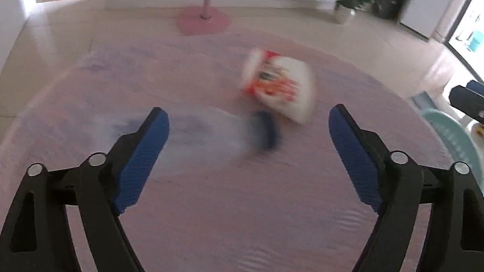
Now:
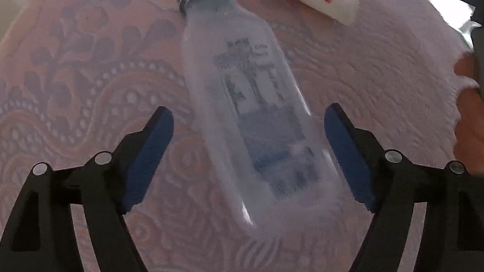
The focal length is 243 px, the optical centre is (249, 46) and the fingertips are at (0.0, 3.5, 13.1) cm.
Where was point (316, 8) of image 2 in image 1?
[275, 109]
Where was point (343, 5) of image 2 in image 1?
[299, 107]
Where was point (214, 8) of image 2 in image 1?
[195, 103]
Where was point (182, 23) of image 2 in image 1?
[174, 109]
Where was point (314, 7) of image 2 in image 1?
[275, 108]
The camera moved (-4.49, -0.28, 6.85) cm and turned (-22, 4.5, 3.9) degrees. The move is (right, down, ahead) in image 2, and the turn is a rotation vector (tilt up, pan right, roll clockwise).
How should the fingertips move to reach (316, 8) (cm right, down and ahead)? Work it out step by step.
In image 1: (275, 109)
Lens distortion: small
With the camera's turn undone = (275, 109) rotated by (22, -4.5, -3.9) degrees = (256, 13)
Disparity in x = 256 − 316 = -60 px
Pixels from centre = 256 − 249 = 7 px
Depth = (focal length × move right − pixels from centre × move ahead) / disparity = (243 × (-4.49) − 7 × 6.85) / (-60) = (-1091.07 − 47.95) / (-60) = -1139.02 / (-60) = 19.0 cm
Right of the camera ≈ 5.4 cm
Down from the camera ≈ -3.1 cm
Offset = (right, down, depth) − fingertips = (5.4, -3.1, 19.0) − (0.0, 3.5, 13.1) = (5.4, -6.6, 5.9) cm
If I closed now, would that point be between the fingertips? no
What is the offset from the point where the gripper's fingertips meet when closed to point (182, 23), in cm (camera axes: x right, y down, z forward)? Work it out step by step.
In image 1: (174, 109)
Lens distortion: too large to triangulate
Estimated depth ≈ 16.5 cm
Right of the camera ≈ -4.7 cm
Down from the camera ≈ -1.6 cm
Offset = (right, down, depth) − fingertips = (-4.7, -1.6, 16.5) − (0.0, 3.5, 13.1) = (-4.7, -5.1, 3.4) cm
If I closed now, would that point be between the fingertips? no
